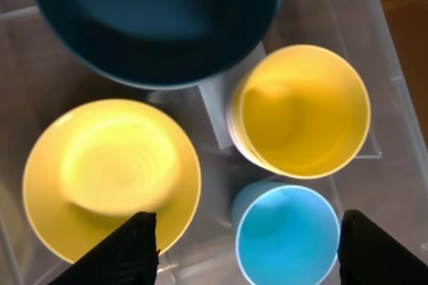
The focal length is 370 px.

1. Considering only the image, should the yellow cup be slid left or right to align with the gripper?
Left.
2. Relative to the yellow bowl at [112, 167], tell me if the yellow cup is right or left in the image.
Right.
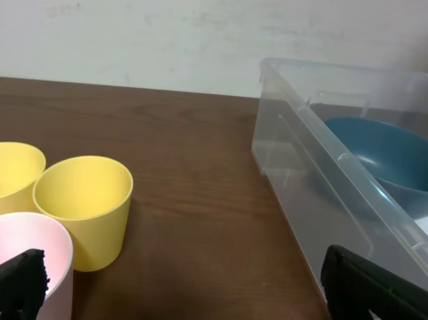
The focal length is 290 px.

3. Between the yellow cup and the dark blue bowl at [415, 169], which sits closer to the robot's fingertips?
The yellow cup.
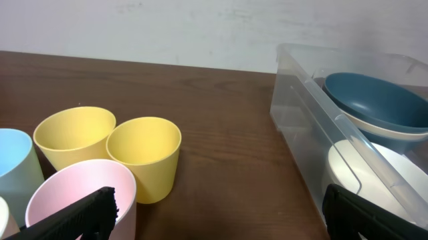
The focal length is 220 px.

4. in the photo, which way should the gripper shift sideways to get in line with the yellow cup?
Left.
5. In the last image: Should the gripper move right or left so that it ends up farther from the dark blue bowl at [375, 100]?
Left.
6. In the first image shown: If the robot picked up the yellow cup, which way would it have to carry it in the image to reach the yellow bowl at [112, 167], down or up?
Down.
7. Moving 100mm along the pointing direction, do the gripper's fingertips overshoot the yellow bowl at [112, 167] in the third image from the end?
No.
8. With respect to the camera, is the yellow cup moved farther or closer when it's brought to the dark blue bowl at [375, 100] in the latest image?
Farther.
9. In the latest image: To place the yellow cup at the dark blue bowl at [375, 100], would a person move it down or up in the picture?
Up.
